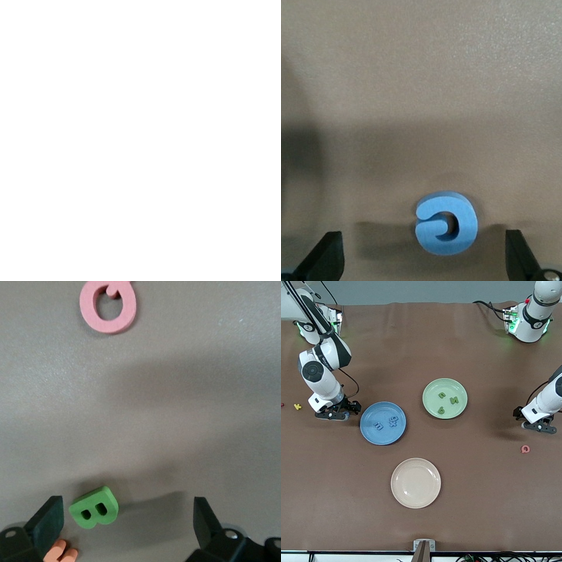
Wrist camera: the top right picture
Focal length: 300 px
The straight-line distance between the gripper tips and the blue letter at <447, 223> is 2.2 cm.
